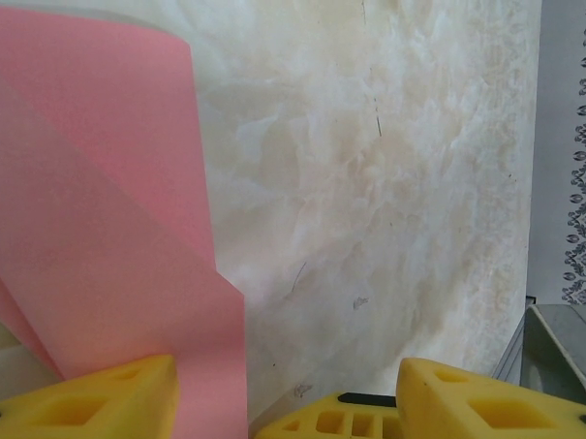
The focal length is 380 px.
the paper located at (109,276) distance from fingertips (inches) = 2
